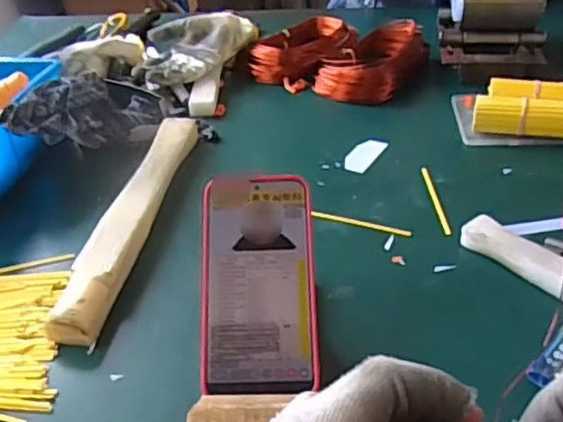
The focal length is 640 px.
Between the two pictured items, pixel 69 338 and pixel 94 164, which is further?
pixel 94 164

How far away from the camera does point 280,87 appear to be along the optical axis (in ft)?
2.93

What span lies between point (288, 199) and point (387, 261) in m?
0.14

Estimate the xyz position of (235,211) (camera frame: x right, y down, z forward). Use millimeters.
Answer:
(-35, 1, 482)

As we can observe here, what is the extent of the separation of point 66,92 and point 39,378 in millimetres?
339

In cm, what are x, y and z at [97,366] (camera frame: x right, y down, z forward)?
(-14.3, 12.1, 49.7)

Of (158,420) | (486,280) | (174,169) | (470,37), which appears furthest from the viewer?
(470,37)

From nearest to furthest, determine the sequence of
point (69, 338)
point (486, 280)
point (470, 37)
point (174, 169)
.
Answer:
1. point (69, 338)
2. point (486, 280)
3. point (174, 169)
4. point (470, 37)

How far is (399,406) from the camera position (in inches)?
8.96

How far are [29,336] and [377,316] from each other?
0.934 feet

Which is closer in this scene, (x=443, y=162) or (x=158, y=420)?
(x=158, y=420)

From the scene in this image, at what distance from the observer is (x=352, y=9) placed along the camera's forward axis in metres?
1.13

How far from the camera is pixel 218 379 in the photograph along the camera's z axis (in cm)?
44.1

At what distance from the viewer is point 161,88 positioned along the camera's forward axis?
88.0 cm

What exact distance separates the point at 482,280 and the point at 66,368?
35.1cm

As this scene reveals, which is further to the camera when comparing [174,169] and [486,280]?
[174,169]

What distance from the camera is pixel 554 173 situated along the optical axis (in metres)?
0.67

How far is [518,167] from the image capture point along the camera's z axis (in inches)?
26.88

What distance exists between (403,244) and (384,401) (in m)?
0.39

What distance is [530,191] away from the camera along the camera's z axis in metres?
0.65

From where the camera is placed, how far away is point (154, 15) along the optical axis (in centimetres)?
109.2

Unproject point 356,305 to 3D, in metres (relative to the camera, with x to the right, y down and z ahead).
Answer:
(0.062, 0.078, 0.531)

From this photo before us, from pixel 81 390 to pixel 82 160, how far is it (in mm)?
353
